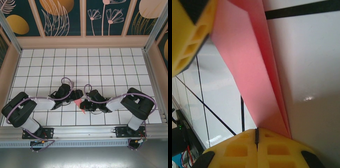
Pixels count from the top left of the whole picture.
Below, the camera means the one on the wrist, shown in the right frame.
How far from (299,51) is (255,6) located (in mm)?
32

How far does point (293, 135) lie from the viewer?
7.5cm

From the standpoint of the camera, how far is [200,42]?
84 mm

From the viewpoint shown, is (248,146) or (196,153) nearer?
(248,146)

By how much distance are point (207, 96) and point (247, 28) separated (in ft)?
0.403

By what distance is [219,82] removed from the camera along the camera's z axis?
0.136 m

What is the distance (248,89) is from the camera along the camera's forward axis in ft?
0.295

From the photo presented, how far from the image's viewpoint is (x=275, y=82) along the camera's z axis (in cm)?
7.3

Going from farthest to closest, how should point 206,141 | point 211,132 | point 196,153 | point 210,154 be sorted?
point 196,153 → point 206,141 → point 211,132 → point 210,154

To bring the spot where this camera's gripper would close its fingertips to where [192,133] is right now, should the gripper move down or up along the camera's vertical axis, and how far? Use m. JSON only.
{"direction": "down", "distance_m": 0.075}

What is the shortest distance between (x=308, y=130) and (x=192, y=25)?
0.244 feet

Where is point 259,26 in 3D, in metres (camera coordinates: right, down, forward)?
(0.001, -0.029, 0.070)

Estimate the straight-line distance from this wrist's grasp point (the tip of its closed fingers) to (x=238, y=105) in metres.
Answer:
0.033

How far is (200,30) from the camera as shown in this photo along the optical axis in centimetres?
7.7

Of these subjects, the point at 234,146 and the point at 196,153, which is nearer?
the point at 234,146

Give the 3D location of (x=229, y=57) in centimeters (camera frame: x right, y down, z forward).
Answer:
(-1.8, -1.8, 9.3)

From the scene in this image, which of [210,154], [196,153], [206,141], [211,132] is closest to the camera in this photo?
[210,154]

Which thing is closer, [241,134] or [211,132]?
[241,134]

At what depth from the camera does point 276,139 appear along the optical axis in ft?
0.240

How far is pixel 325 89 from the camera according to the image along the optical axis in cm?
5.6

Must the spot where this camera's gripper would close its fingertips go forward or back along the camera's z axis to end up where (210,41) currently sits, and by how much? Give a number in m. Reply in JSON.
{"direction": "forward", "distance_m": 0.038}

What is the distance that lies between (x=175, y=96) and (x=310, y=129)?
0.442 m

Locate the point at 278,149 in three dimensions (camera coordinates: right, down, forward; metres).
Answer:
(0.011, 0.034, 0.070)

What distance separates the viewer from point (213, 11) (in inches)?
2.84

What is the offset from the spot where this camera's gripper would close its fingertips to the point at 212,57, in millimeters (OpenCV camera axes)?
(-43, -62, 42)

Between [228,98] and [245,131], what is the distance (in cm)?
5.1
